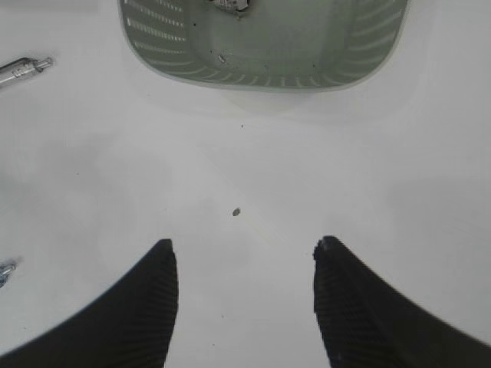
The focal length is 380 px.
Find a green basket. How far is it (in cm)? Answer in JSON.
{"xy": [261, 46], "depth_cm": 28.7}
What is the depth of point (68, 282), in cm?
33.4
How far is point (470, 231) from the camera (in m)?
0.29
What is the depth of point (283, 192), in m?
0.30
